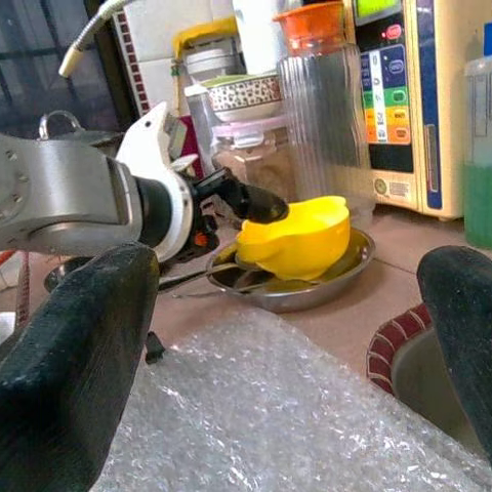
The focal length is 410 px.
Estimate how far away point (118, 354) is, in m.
0.075
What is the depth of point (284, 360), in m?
0.261
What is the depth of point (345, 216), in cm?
37.4
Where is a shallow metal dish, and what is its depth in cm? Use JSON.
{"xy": [280, 296], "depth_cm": 33.2}
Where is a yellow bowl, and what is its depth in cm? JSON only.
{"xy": [298, 246], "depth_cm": 35.4}
